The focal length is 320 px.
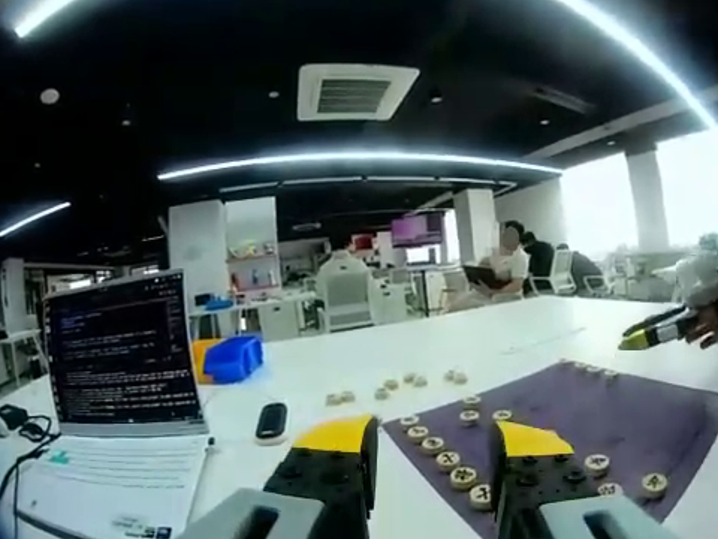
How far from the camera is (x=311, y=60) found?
1970 millimetres

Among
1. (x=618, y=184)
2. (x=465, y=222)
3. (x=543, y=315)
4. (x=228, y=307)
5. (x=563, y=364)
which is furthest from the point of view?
(x=465, y=222)

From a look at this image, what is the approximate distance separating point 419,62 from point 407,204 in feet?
13.685

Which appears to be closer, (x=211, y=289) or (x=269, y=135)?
(x=269, y=135)

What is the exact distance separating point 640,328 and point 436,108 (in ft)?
11.387

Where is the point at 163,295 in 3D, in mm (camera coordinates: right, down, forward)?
(-307, 36, 422)

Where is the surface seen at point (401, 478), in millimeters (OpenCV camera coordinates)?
(36, 226, 288)

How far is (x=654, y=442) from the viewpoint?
0.629ft

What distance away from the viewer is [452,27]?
1.831 metres

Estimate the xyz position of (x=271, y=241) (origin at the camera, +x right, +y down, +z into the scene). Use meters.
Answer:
(-1.170, -0.364, 4.080)

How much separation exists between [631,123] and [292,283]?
601.8 centimetres

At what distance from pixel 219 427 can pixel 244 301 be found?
316.1 cm

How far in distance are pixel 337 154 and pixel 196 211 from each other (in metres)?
2.743

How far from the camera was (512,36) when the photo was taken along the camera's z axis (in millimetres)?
1846

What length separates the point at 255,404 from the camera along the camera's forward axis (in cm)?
54.8

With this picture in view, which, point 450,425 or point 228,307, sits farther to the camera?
point 228,307

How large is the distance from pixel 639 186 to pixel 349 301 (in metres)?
4.748

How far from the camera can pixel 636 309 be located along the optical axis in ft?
2.461

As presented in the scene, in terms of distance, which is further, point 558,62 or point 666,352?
point 558,62

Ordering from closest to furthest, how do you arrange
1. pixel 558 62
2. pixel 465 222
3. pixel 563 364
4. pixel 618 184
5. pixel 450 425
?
pixel 450 425 → pixel 563 364 → pixel 558 62 → pixel 618 184 → pixel 465 222

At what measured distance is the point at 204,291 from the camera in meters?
4.787

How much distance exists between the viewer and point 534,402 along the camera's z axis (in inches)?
15.39

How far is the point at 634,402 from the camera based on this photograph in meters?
0.285
